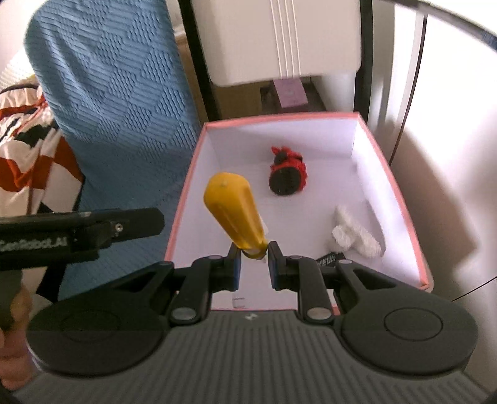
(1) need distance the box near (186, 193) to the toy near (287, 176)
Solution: ~179 mm
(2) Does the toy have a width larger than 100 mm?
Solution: nope
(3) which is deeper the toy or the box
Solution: the toy
